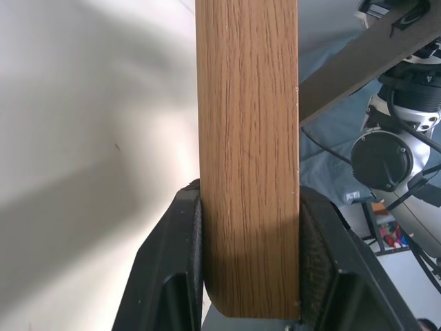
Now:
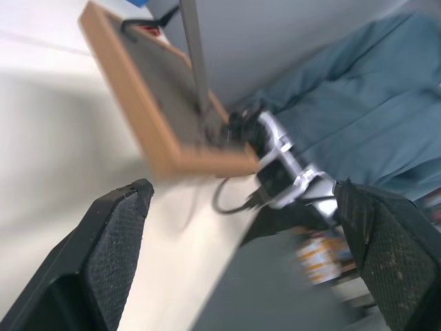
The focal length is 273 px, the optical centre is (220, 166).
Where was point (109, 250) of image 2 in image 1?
on the gripper
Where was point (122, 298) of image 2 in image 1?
on the gripper
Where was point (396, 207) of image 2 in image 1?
on the gripper
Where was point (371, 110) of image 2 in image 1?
hidden
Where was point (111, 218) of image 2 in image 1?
on the gripper
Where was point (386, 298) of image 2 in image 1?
on the gripper
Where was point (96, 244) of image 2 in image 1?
on the gripper
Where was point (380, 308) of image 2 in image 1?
on the gripper
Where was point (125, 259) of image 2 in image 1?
on the gripper
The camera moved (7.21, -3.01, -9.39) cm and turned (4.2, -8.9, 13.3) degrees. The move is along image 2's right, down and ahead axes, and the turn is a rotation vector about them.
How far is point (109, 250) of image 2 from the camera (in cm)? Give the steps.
Same point in image 1: it moves with the camera, so can't triangulate
Depth by eye: about 6.8 cm
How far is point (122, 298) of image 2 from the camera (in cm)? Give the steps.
Same point in image 1: it moves with the camera, so can't triangulate
Depth by eye: about 7.6 cm
